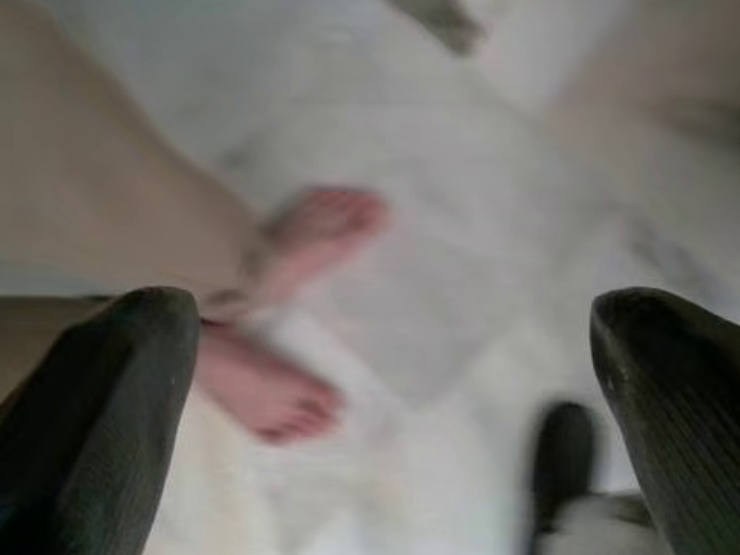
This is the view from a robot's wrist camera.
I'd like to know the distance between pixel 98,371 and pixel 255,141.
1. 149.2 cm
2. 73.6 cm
2. 73.6 cm
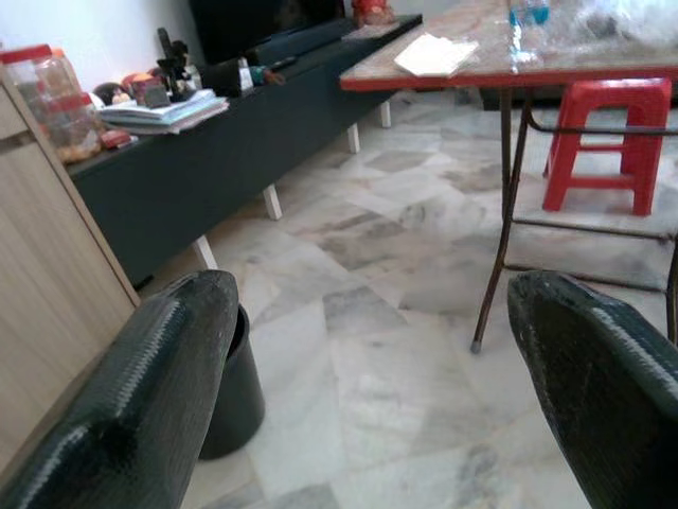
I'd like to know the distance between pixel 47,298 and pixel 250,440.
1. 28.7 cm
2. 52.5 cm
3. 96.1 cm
2. 52.5 cm
